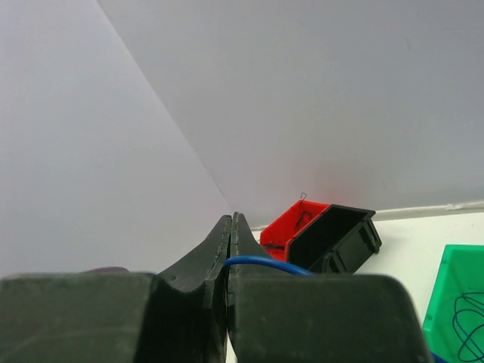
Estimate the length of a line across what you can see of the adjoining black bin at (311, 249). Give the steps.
Actual span ~ 16.3 cm
Edge pixels: (295, 238), (380, 238)
Span in pixels = 380 - 295 = 85 px
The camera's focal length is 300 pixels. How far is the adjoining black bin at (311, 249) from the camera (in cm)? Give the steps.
Depth = focal length * actual span / span in pixels = 300 * 16.3 / 85 = 57.5 cm
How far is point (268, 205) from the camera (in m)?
0.919
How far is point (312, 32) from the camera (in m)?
0.566
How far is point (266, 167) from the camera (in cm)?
83.3
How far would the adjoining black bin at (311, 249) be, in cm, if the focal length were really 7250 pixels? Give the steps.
Depth = focal length * actual span / span in pixels = 7250 * 16.3 / 85 = 1390.3 cm
